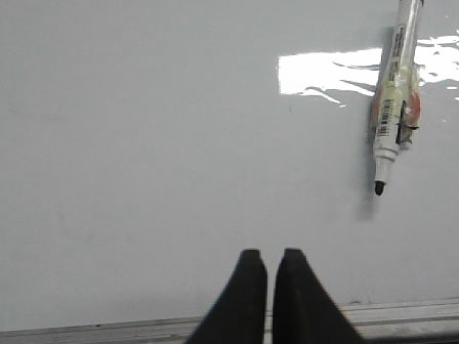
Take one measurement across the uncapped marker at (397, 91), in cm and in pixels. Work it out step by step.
Physical size ≈ 2.4 cm
Opposite edges: (376, 90), (417, 92)
Size in pixels = √((417 − 376)² + (92 − 90)²) = 41 px
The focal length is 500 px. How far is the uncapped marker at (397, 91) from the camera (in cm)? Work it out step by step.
Depth = focal length × physical size ÷ size in pixels = 500 × 2.4 ÷ 41 = 29.3 cm
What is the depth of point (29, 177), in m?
0.301
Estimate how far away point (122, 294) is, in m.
0.280
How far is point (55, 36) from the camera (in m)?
0.334
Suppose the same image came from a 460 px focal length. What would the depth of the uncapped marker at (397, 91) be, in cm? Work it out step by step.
Depth = focal length × physical size ÷ size in pixels = 460 × 2.4 ÷ 41 = 26.9 cm
